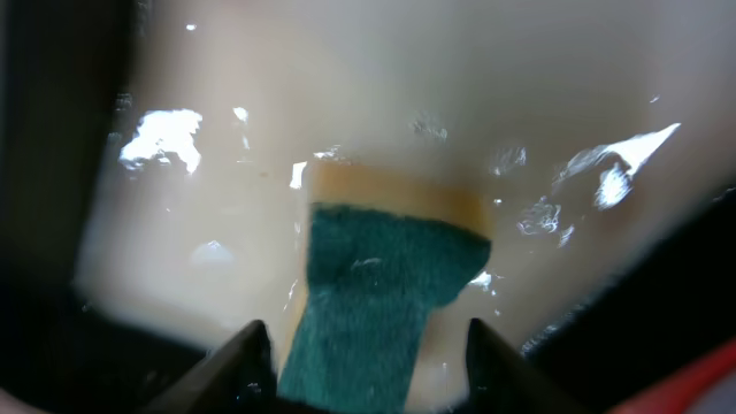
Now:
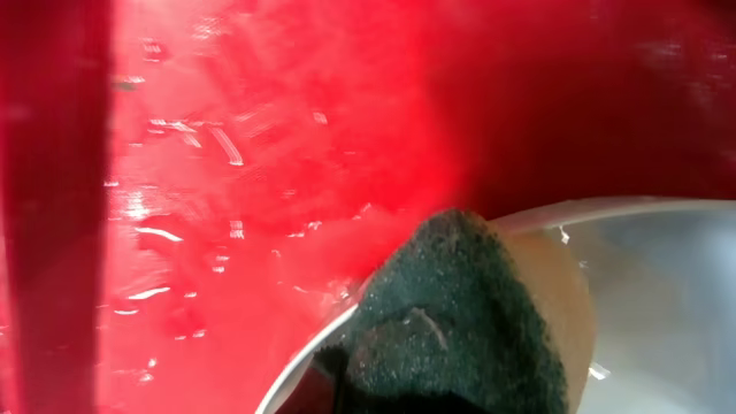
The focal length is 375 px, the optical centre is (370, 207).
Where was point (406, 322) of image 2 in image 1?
moved
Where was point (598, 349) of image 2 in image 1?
out of view
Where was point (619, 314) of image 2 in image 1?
out of view
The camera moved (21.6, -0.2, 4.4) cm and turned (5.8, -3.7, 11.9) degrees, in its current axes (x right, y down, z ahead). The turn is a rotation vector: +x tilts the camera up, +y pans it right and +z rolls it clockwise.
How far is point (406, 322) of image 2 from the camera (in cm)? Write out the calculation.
Match in image 1: it moved, so can't triangulate
Depth by eye ~ 7.8 cm
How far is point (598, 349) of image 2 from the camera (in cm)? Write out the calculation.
Match in image 1: out of view, so can't triangulate
Depth by eye ~ 10.7 cm
